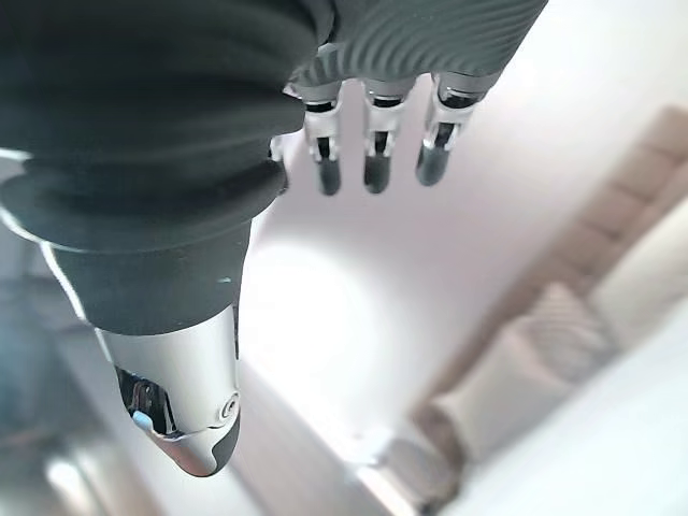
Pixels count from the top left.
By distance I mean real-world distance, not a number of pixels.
how far pixel (197, 82) from pixel (141, 421) -> It's about 0.131 m.
What depth would a depth sensor at the camera report for pixel (197, 82)? -> Maybe 0.045 m.
As seen in the photo, which lies farther from the camera: pixel (602, 337) or pixel (113, 199)? -> It's pixel (602, 337).
Taking 0.02 m as the threshold, is pixel (71, 195) beyond it from the camera? True or false? -> True
